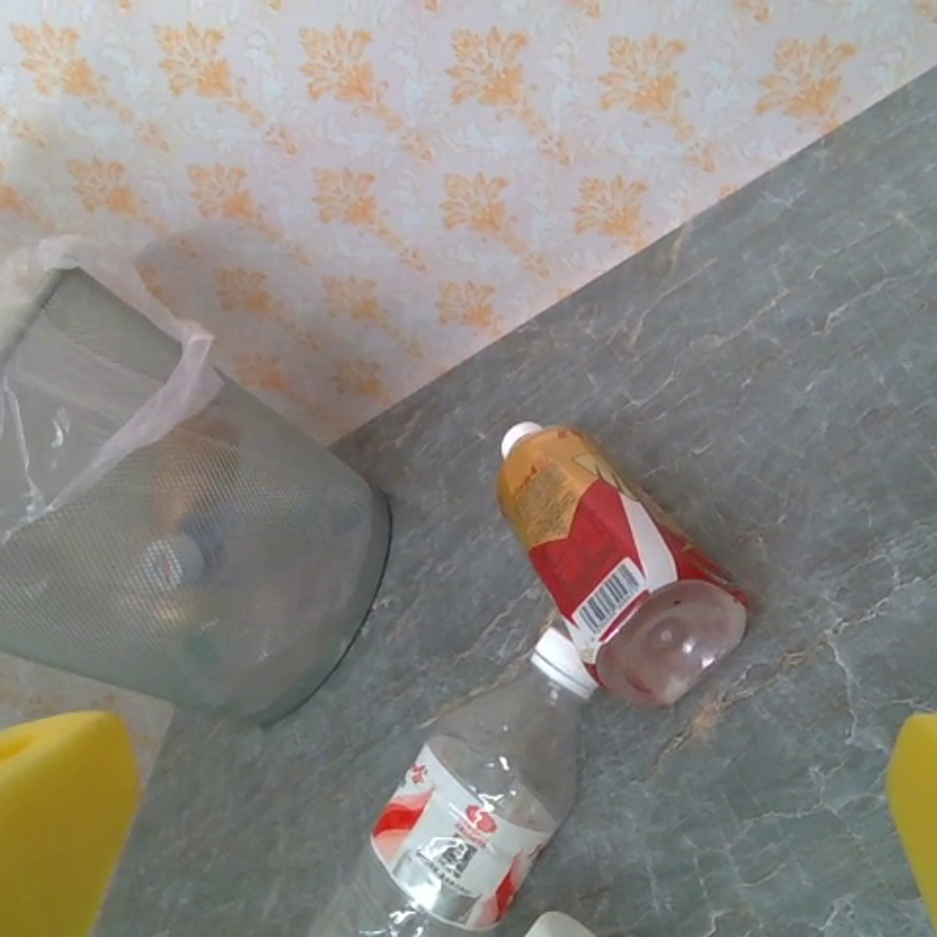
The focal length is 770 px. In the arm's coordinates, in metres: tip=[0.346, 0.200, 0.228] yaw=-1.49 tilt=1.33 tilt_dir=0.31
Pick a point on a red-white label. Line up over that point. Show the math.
Red-white label: at (451, 854)
Spot straight below the gripper: right of the picture
Gap right in the picture ≈ -0.178 m
Gap up in the picture ≈ 0.064 m
Picture right, in the arm's axes = (cos(yaw), sin(yaw)) = (cos(-1.49), sin(-1.49)) = (0.081, -0.997)
Picture up, in the arm's axes = (-sin(yaw), cos(yaw)) = (0.997, 0.081)
Move = gap right × picture right + gap up × picture up = -0.178 × (0.081, -0.997) + 0.064 × (0.997, 0.081) = (0.049, 0.183) m
New position = tip + move = (0.346, 0.200) + (0.049, 0.183) = (0.395, 0.383) m
Length of the move = √(0.049² + 0.183²) = 0.189 m
Lined up before the move (within 0.02 m)? 0.189 ≥ 0.02, so no
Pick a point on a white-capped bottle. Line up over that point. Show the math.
White-capped bottle: at (487, 791)
Spot straight below the gripper: right of the picture
Gap right in the picture ≈ -0.159 m
Gap up in the picture ≈ 0.083 m
Picture right, in the arm's axes = (cos(yaw), sin(yaw)) = (cos(-1.49), sin(-1.49)) = (0.081, -0.997)
Picture up, in the arm's axes = (-sin(yaw), cos(yaw)) = (0.997, 0.081)
Move = gap right × picture right + gap up × picture up = -0.159 × (0.081, -0.997) + 0.083 × (0.997, 0.081) = (0.070, 0.165) m
New position = tip + move = (0.346, 0.200) + (0.070, 0.165) = (0.416, 0.365) m
Length of the move = √(0.070² + 0.165²) = 0.179 m
Lined up before the move (within 0.02 m)? 0.179 ≥ 0.02, so no
